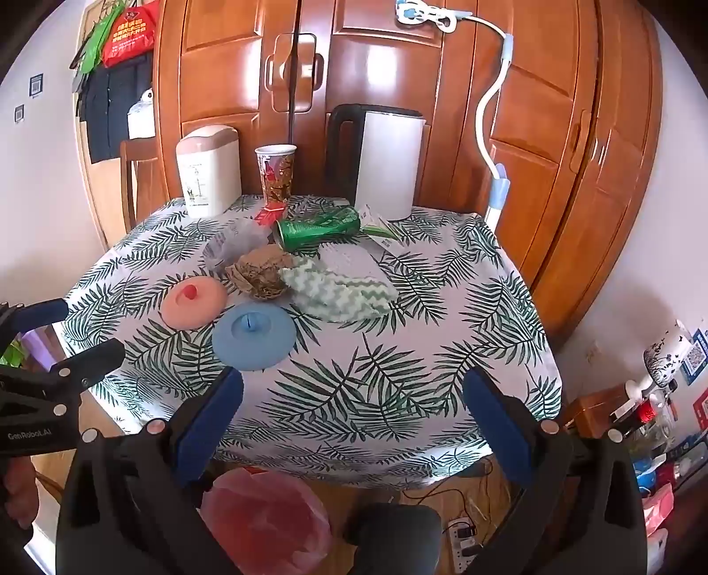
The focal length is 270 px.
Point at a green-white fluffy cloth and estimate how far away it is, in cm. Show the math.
Position in the image: (330, 296)
Opposite edges: (281, 278), (389, 312)
Size in the image = √((389 − 281)² + (312 − 278)²) = 113 px
Real size ≈ 13.2 cm
Distance from the camera = focal length × real size / size in the image = 270 × 13.2 / 113 = 31.5 cm
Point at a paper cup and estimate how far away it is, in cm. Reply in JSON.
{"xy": [276, 158], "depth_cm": 49.2}
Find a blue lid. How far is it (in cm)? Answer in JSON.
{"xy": [254, 336], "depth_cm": 27.9}
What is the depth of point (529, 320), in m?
0.338
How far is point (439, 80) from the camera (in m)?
0.440
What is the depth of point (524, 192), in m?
0.589
